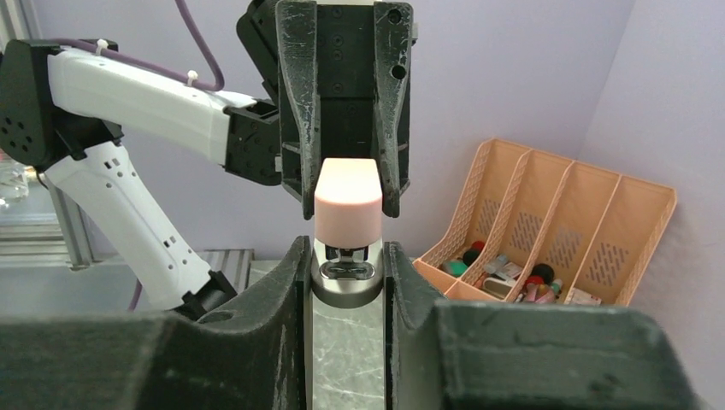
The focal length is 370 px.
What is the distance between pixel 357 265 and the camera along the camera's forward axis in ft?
0.385

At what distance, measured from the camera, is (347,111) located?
0.713 ft

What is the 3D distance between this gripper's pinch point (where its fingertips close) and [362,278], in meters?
0.050

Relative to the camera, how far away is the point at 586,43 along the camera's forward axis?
2.378ft

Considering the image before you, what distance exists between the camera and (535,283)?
0.727 metres

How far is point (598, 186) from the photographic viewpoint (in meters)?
0.681

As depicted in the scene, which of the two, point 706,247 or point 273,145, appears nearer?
point 273,145

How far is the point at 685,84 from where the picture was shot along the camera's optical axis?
2.051 ft

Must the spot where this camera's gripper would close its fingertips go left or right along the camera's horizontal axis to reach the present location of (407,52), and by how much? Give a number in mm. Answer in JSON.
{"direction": "right", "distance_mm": 26}

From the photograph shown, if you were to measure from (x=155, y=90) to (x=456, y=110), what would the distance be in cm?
54.8

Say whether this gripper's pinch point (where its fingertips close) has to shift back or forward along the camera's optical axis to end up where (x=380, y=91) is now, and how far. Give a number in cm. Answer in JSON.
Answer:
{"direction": "forward", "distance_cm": 3.5}

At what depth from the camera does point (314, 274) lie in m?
0.109

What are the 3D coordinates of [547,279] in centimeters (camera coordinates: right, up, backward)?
(36.9, -15.8, -76.3)

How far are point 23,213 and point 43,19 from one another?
18.41 inches

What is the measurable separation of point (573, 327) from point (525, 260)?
0.853 meters

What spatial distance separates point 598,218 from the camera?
0.697 meters

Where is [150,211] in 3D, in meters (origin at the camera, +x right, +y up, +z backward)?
(-0.250, -0.009, -0.421)

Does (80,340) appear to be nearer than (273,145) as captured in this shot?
Yes

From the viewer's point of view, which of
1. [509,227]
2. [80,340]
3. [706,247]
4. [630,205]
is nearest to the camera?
[80,340]

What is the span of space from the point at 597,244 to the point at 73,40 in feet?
2.777

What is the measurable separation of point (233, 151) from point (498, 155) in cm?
59.7

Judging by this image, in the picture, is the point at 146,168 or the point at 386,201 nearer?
the point at 386,201

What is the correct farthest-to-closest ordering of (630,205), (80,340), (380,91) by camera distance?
(630,205) > (380,91) > (80,340)

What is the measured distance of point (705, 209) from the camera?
0.590 metres

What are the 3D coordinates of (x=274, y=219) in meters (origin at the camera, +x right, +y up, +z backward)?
(-0.193, -0.032, -0.759)

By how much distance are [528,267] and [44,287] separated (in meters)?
0.859

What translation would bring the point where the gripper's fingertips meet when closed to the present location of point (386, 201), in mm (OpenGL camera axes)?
(13, 20, -4)
